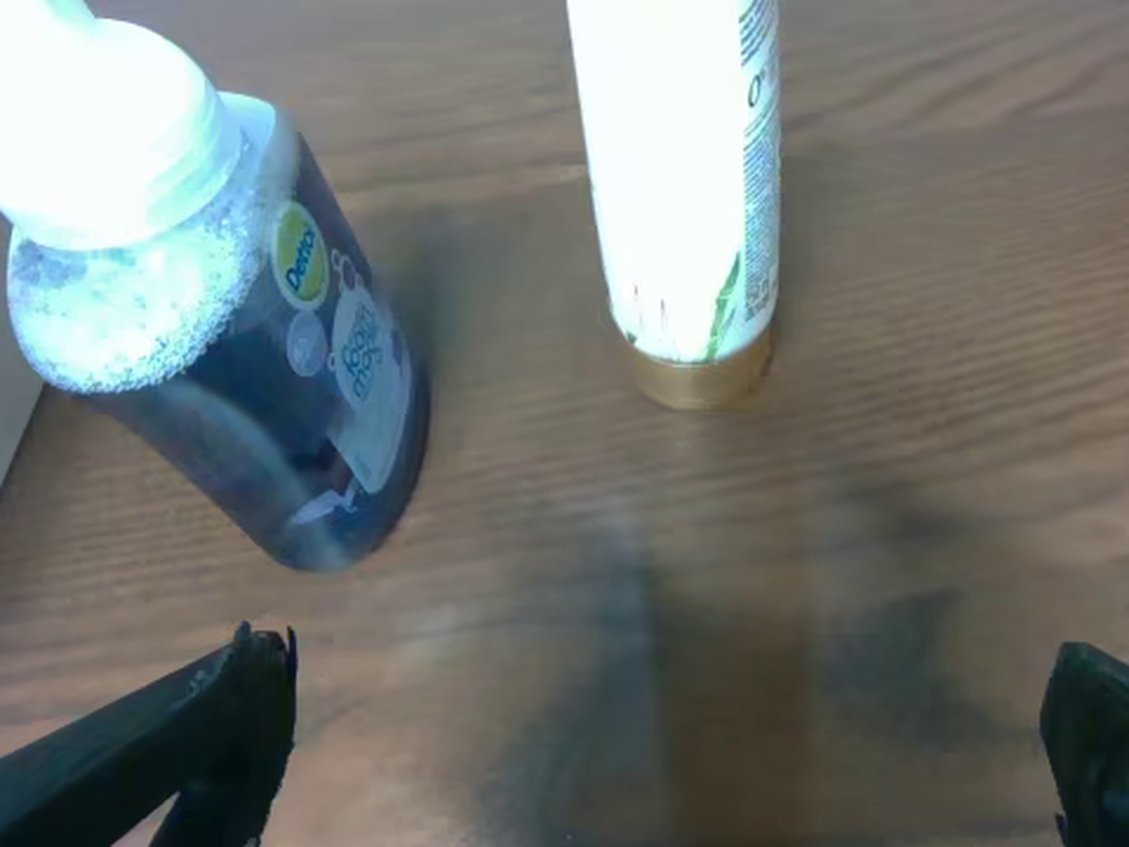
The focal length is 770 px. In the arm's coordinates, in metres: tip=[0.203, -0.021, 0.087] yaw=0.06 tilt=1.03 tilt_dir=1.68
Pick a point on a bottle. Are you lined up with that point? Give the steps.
Bottle: at (198, 309)
Spot straight below the gripper: (700, 811)
Error right in the image ≈ -0.089 m
Error up in the image ≈ 0.073 m
Image right, in the arm's axes = (cos(yaw), sin(yaw)) = (cos(0.06), sin(0.06)) = (0.998, 0.060)
Image up, in the arm's axes = (-sin(yaw), cos(yaw)) = (-0.060, 0.998)
Move = error right × image right + error up × image up = -0.089 × (0.998, 0.060) + 0.073 × (-0.060, 0.998) = (-0.093, 0.068) m
Target = tip + move = (0.203, -0.021) + (-0.093, 0.068) = (0.110, 0.047) m
Length of the move = √((-0.093)² + 0.068²) = 0.115 m
Lined up (within 0.02 m)? 0.115 ≥ 0.02, so no
